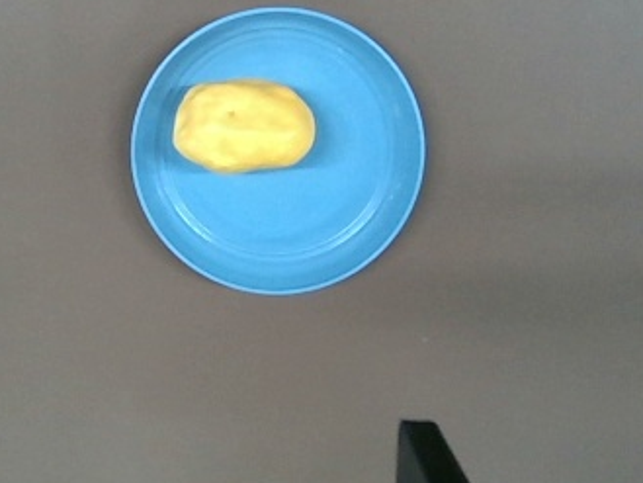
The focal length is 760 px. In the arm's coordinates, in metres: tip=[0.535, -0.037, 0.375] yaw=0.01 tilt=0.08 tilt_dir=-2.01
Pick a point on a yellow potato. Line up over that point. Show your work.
Yellow potato: at (241, 126)
Going straight down, the gripper lands at: (227, 156)
Gap right in the picture ≈ 0.009 m
Gap up in the picture ≈ 0.019 m
Picture right, in the arm's axes = (cos(yaw), sin(yaw)) = (cos(0.01), sin(0.01)) = (1.000, 0.010)
Picture up, in the arm's axes = (-sin(yaw), cos(yaw)) = (-0.010, 1.000)
Move = gap right × picture right + gap up × picture up = 0.009 × (1.000, 0.010) + 0.019 × (-0.010, 1.000) = (0.009, 0.019) m
New position = tip + move = (0.535, -0.037) + (0.009, 0.019) = (0.544, -0.018) m
Length of the move = √(0.009² + 0.019²) = 0.021 m
Already lined up (within 0.02 m)? 0.021 ≥ 0.02, so no
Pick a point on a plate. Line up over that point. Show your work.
Plate: at (294, 229)
Going straight down, the gripper lands at: (227, 156)
Gap right in the picture ≈ 0.044 m
Gap up in the picture ≈ -0.064 m
Picture right, in the arm's axes = (cos(yaw), sin(yaw)) = (cos(0.01), sin(0.01)) = (1.000, 0.010)
Picture up, in the arm's axes = (-sin(yaw), cos(yaw)) = (-0.010, 1.000)
Move = gap right × picture right + gap up × picture up = 0.044 × (1.000, 0.010) + (-0.064) × (-0.010, 1.000) = (0.045, -0.064) m
New position = tip + move = (0.535, -0.037) + (0.045, -0.064) = (0.580, -0.101) m
Length of the move = √(0.045² + (-0.064)²) = 0.078 m
Already lined up (within 0.02 m)? 0.078 ≥ 0.02, so no
